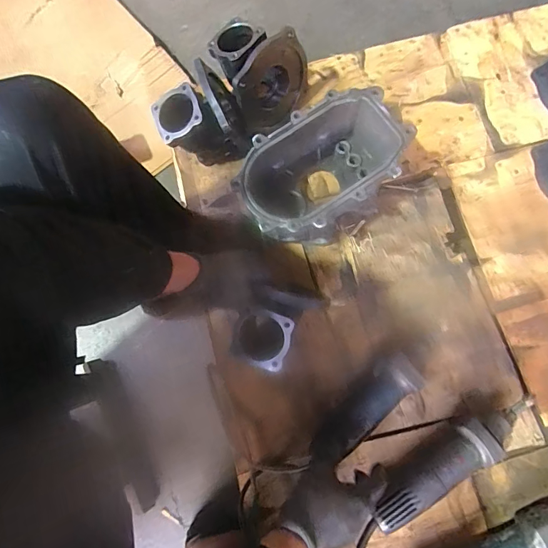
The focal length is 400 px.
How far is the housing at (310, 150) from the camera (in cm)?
65.1
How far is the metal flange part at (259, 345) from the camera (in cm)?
54.1
